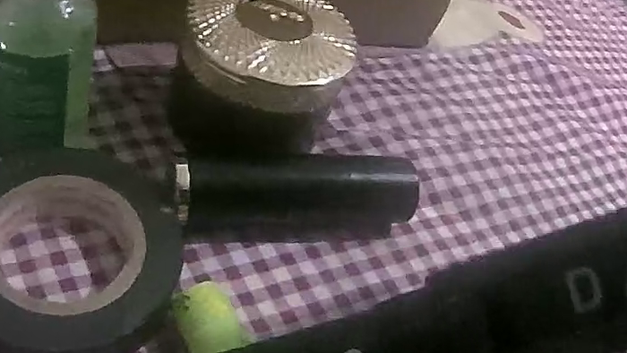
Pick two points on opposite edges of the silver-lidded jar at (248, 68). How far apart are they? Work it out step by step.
True size ≈ 5.1 cm
Endpoints: (179, 55), (340, 86)
Size in pixels = √((340 − 179)² + (86 − 55)²) = 164 px
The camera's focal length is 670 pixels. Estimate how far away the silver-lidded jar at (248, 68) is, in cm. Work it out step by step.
Distance from the camera = focal length × true size / size in pixels = 670 × 5.1 / 164 = 20.8 cm
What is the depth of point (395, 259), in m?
0.218
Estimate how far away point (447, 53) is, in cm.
30.2
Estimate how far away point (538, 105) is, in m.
0.298
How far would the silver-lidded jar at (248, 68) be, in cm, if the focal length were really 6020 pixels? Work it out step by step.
Distance from the camera = focal length × true size / size in pixels = 6020 × 5.1 / 164 = 187.2 cm
